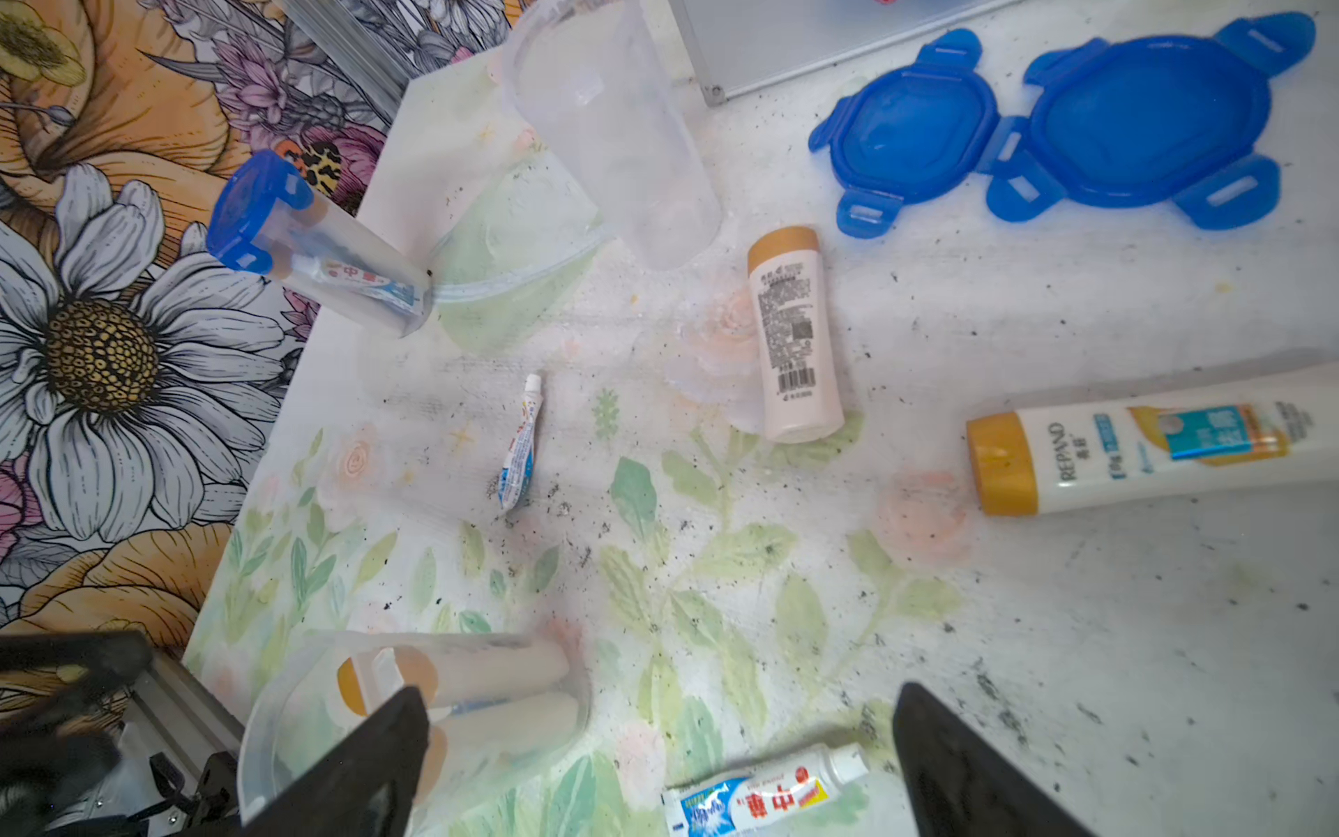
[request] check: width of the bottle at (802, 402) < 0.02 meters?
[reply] No
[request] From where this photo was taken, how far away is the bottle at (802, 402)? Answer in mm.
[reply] Around 241 millimeters
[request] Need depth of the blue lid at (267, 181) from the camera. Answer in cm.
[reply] Around 33.1 centimeters
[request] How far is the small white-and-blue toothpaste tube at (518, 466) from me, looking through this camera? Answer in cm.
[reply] Around 33.1 centimeters
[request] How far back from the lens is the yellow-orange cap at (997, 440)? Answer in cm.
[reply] Around 20.3 centimeters
